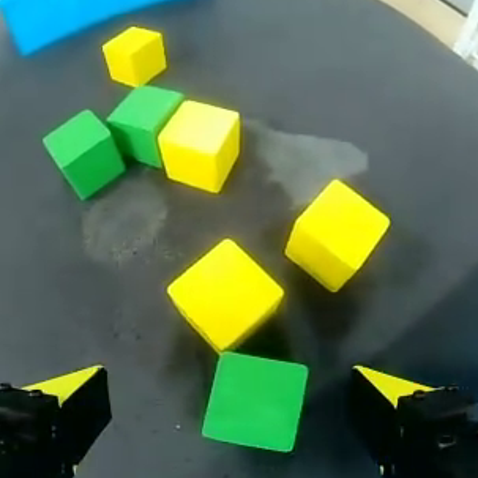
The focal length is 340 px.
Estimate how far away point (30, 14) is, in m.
0.191
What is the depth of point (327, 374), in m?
0.129
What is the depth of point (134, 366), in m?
0.130
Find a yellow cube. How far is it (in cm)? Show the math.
Pixel: (224, 294)
Opposite edges: (194, 264), (257, 328)
Apparent size = sqrt((257 - 194)^2 + (328 - 264)^2) = 90 px
Real size ≈ 3.1 cm
Depth = focal length * real size / apparent size = 340 * 3.1 / 90 = 11.7 cm
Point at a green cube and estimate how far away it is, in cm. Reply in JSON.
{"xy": [254, 401], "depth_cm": 9.6}
